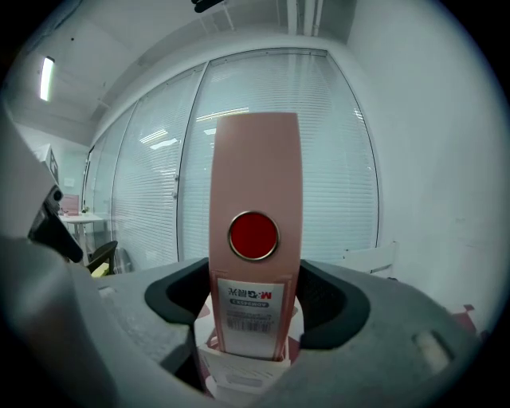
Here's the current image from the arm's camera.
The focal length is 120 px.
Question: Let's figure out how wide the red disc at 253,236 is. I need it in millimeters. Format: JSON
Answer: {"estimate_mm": 28}

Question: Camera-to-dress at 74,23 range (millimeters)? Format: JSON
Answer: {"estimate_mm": null}

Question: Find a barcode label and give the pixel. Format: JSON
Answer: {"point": [252, 306]}

